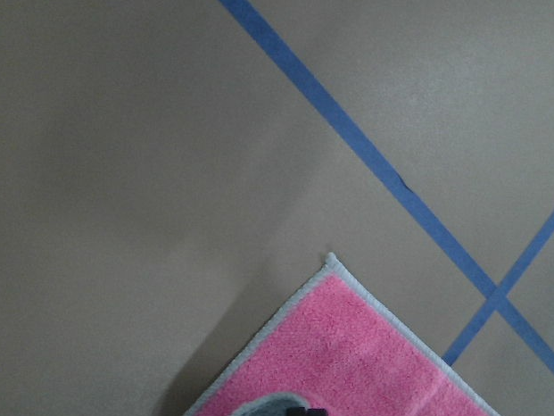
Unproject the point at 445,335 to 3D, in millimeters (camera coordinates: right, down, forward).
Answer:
(100, 75, 244)

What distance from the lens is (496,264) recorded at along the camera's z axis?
248 mm

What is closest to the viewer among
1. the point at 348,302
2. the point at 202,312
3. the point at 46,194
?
the point at 46,194

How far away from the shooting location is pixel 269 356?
213 mm

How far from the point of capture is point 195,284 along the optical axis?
0.20 m

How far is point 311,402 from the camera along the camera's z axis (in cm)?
22.2

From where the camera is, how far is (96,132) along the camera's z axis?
0.581 feet

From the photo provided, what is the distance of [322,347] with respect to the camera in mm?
220

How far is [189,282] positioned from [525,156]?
8.07 inches

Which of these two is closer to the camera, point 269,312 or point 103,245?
point 103,245

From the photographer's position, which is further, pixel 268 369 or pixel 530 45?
pixel 530 45

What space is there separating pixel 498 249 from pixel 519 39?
0.396 ft

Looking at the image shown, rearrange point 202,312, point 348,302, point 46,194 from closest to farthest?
point 46,194 < point 202,312 < point 348,302

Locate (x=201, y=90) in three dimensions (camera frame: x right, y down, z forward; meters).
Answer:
(-0.034, -0.053, 0.187)

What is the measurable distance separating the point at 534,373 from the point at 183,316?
233 millimetres

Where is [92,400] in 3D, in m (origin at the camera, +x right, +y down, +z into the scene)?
(-0.086, 0.089, 0.191)

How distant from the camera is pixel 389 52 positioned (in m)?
0.21

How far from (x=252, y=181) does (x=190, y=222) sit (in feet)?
0.12

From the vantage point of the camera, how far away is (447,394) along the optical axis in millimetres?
249

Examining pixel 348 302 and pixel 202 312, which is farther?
pixel 348 302

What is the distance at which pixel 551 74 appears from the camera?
242 mm

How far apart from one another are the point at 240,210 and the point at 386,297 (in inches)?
3.81

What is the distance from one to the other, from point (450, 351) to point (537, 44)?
7.31 inches
